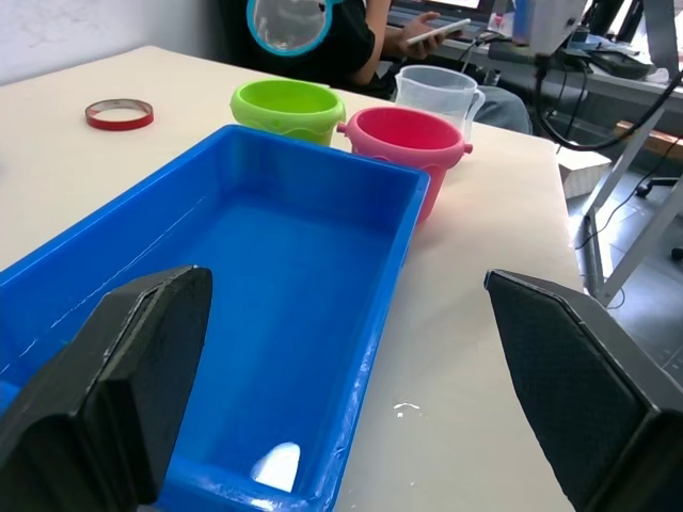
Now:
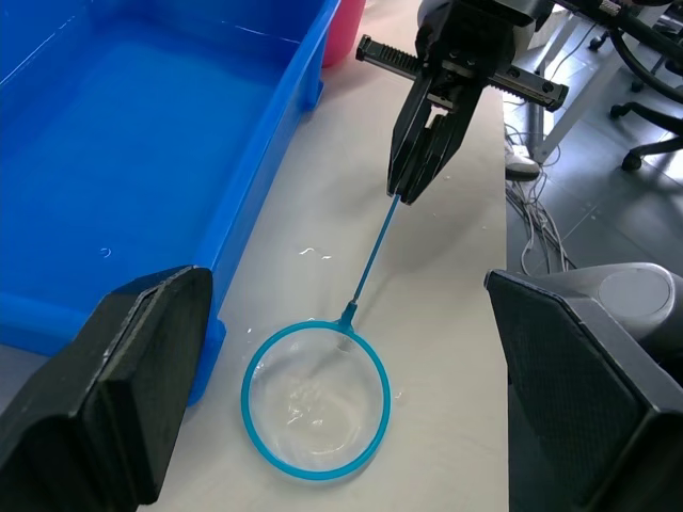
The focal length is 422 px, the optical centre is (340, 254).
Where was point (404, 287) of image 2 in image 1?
[510, 455]
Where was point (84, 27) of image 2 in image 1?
[212, 198]
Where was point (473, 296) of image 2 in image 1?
hidden
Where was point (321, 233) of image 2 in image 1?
[419, 391]
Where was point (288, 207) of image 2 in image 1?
[385, 363]
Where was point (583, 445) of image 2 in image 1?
on the gripper
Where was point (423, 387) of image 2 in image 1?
out of view
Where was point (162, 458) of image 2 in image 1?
on the gripper
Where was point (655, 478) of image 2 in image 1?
on the gripper
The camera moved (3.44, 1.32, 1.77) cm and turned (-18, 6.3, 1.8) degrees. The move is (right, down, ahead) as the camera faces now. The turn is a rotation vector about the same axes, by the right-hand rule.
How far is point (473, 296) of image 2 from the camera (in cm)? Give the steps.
Match in image 1: hidden, so can't triangulate
Depth by eye ~ 26.7 cm
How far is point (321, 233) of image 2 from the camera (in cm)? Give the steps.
Match in image 1: (419, 391)
Lens distortion: small
Without the rotation = (419, 391) rotated by (18, -6.3, -1.8) degrees = (371, 251)
Parallax in x = 371 - 321 = 50 px
Pixels from centre = 371 - 340 = 31 px
Depth = (focal length * move right - pixels from centre * move ahead) / parallax = (422 * 3.44 - 31 * 1.77) / 50 = (1451.68 - 54.87) / 50 = 1396.81 / 50 = 27.9 cm
